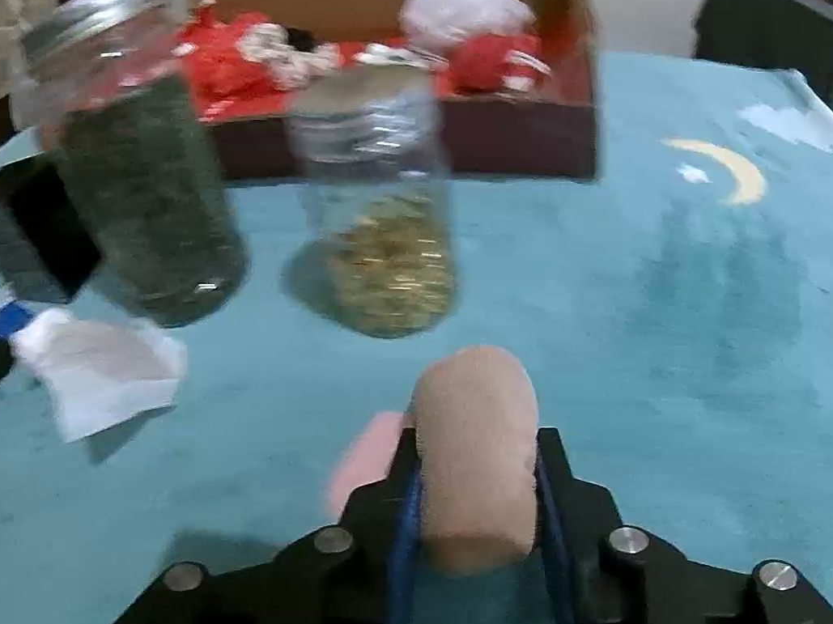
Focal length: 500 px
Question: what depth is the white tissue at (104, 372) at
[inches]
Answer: About 5.1 inches

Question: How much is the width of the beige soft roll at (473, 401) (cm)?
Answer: About 2.5 centimetres

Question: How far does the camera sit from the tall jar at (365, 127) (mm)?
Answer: About 114 millimetres

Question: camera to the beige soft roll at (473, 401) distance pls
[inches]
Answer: About 4.4 inches

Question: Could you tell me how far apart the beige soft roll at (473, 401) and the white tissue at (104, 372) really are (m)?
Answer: About 0.123 metres

